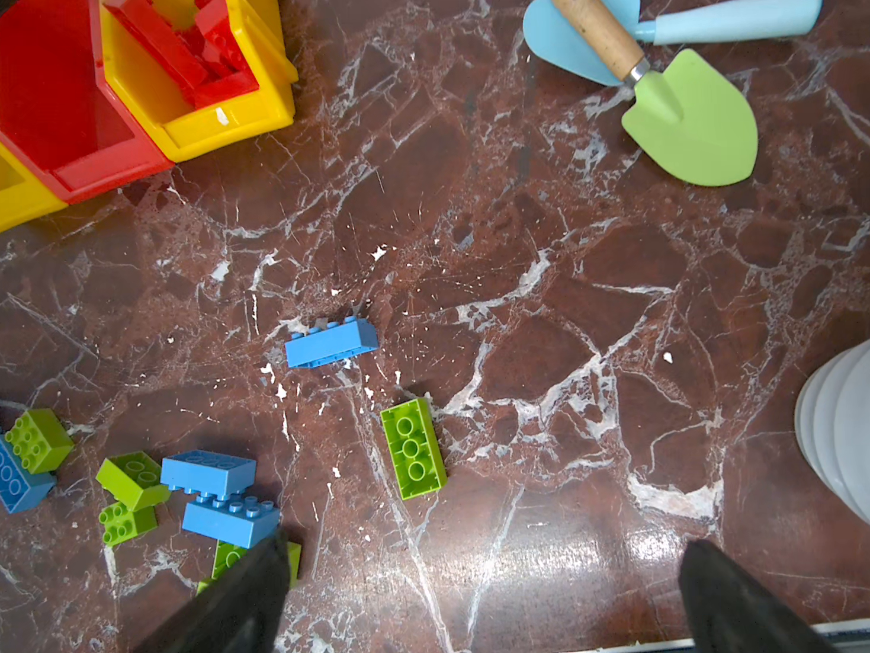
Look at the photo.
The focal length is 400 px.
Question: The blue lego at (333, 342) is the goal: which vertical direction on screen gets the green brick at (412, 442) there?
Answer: up

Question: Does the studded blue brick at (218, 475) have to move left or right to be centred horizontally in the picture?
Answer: right

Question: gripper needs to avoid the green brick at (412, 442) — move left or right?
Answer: right

